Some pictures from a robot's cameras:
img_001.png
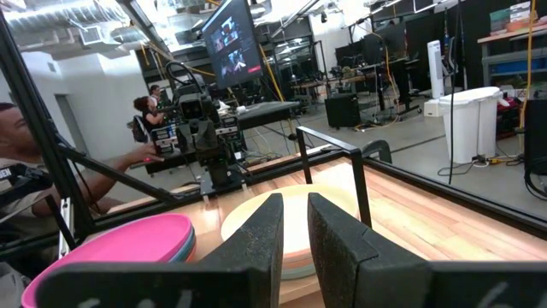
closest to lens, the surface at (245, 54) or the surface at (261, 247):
the surface at (261, 247)
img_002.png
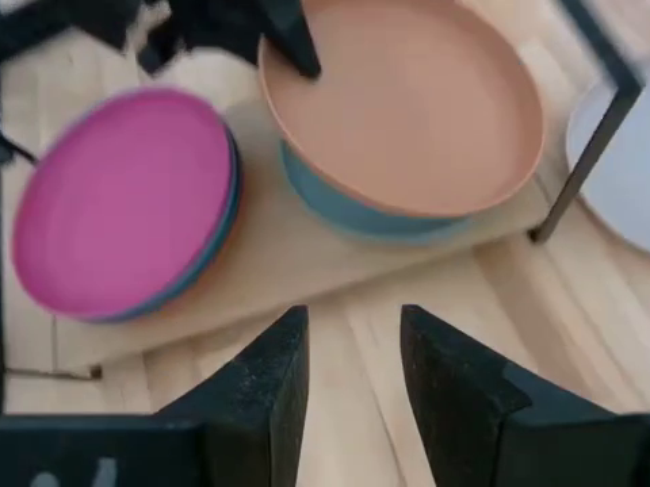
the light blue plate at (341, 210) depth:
0.3 meters
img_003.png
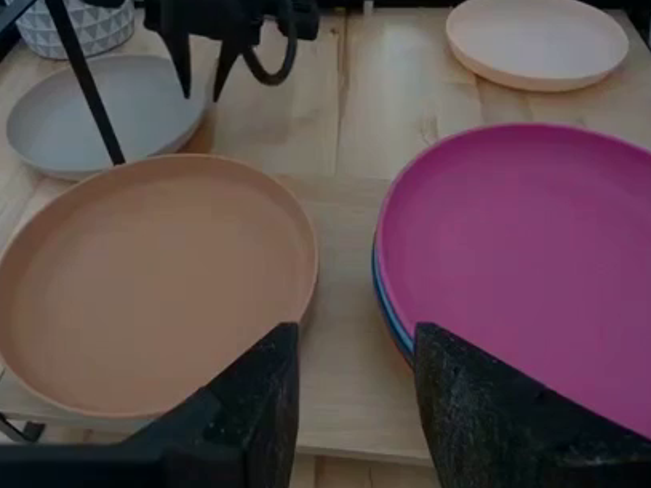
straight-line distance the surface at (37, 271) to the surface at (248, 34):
0.2 meters
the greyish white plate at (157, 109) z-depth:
0.5 meters
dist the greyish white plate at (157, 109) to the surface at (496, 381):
0.5 meters
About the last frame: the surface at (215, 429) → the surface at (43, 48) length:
0.6 meters
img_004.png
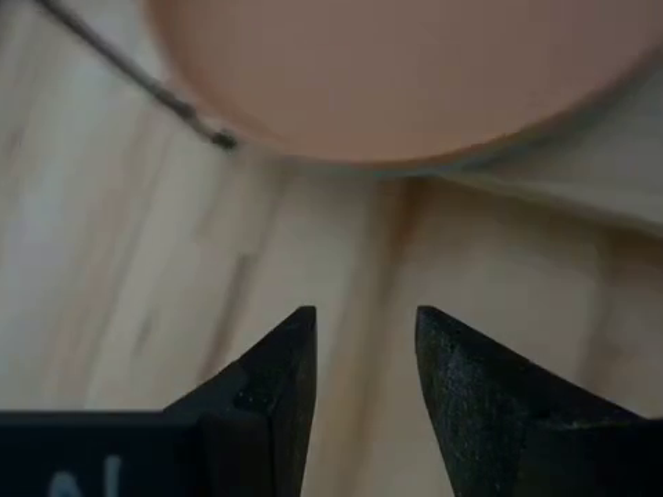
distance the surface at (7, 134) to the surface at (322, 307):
0.2 meters
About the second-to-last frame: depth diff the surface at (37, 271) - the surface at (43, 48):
-0.3 meters
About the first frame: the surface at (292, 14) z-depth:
4.5 meters
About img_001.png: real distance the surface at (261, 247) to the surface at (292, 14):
5.0 meters
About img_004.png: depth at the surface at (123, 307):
0.2 meters
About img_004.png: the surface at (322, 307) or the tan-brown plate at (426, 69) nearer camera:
the tan-brown plate at (426, 69)
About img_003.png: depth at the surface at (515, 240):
0.3 meters
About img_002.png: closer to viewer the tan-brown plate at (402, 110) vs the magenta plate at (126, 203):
the tan-brown plate
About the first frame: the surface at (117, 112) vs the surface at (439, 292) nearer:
the surface at (439, 292)
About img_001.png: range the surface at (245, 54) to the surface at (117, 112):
3.9 meters
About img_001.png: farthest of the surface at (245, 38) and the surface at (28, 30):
the surface at (28, 30)
